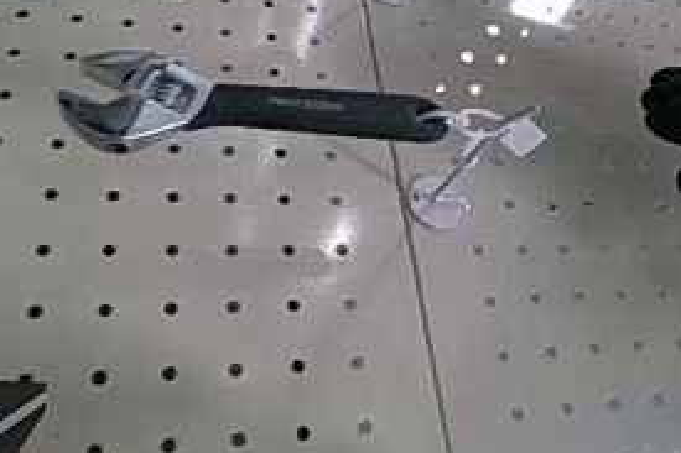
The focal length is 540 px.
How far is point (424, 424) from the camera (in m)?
0.251
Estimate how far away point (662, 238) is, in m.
0.342
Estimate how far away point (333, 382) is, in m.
0.250
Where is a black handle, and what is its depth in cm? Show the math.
Pixel: (355, 115)
Endpoints: (205, 107), (440, 119)
Size in pixels = √((440 − 205)² + (119 − 107)²) = 235 px
Actual size ≈ 9.6 cm
Distance from the camera = focal length × actual size / size in pixels = 540 × 9.6 / 235 = 22.1 cm
